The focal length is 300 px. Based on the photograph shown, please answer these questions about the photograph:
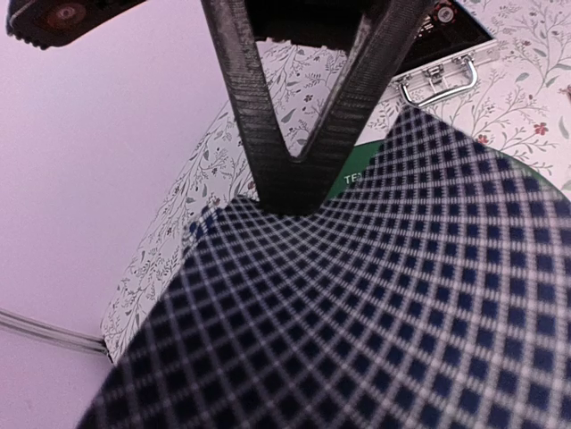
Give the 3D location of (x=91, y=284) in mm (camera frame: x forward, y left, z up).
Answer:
(545, 406, -156)

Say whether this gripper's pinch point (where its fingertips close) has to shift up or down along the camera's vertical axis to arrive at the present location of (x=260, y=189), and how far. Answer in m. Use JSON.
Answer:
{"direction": "up", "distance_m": 0.057}

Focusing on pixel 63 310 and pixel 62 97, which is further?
pixel 63 310

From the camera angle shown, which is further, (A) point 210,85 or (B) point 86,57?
(A) point 210,85

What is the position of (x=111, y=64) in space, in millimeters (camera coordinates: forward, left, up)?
(449, 312, 264)

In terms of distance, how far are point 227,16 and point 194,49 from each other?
0.585 metres

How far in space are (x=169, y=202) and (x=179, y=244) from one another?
0.396 feet

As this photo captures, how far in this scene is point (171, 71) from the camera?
532mm

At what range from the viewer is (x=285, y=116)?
0.491 m

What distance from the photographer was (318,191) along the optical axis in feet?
0.271

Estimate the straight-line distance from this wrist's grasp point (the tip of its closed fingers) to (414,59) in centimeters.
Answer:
41.7

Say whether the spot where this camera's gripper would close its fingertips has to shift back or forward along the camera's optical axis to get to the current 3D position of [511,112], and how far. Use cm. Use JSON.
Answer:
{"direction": "forward", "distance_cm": 17.3}

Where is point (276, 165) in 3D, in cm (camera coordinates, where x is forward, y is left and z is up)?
(7.9, 0.2, 1.2)

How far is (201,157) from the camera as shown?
0.591 metres

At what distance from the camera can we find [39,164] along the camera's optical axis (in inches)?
16.36

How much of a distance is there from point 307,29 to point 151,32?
54.1 cm

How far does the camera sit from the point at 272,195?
0.082m

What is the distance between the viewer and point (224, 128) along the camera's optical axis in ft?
1.936

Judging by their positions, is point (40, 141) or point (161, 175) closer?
point (40, 141)

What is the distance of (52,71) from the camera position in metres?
0.379

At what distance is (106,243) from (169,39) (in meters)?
0.426

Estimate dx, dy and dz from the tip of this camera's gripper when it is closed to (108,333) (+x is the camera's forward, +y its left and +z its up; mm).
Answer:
(449, 375, -211)

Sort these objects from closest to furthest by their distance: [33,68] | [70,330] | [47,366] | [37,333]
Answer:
1. [33,68]
2. [47,366]
3. [37,333]
4. [70,330]

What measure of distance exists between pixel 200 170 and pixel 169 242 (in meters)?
0.150

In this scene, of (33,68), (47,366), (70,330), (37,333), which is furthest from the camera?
(70,330)

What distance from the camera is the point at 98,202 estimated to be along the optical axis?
51.6 centimetres

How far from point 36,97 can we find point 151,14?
0.261m
